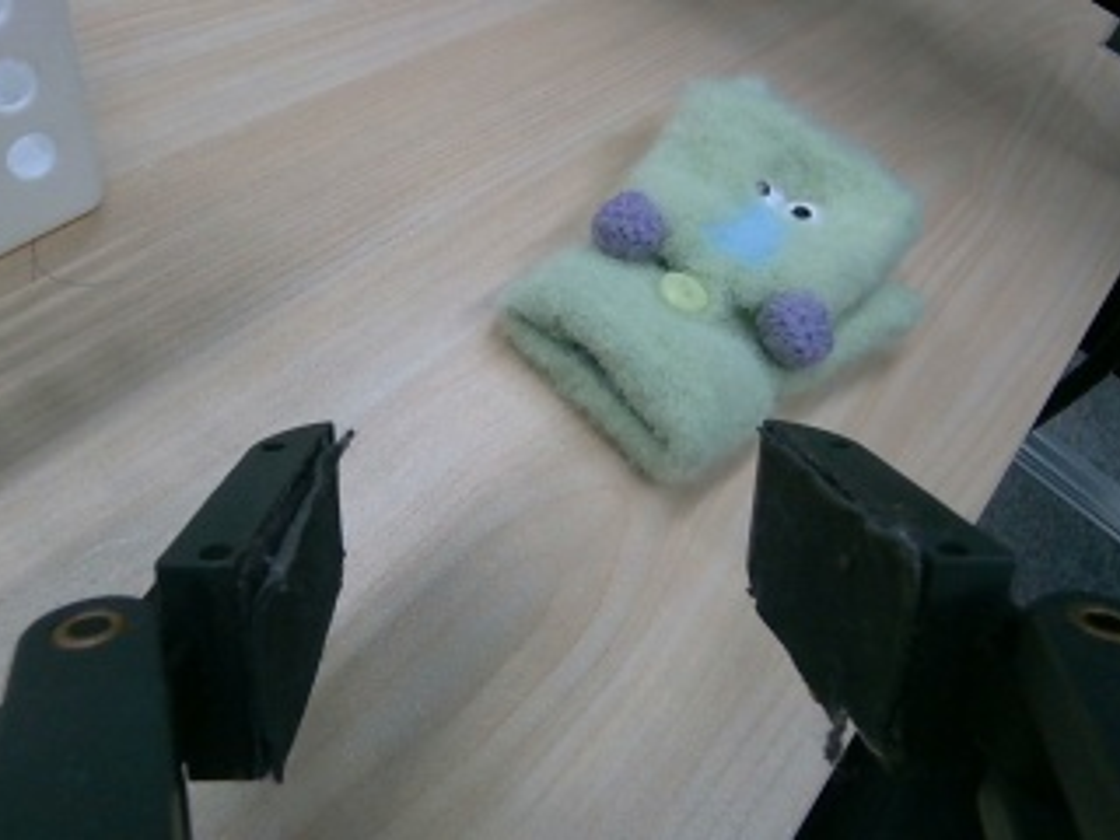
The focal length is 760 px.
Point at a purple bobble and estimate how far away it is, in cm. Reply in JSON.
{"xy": [796, 330], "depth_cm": 16.0}
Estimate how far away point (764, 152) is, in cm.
18.9
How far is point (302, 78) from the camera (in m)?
0.200
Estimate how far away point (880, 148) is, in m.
0.249
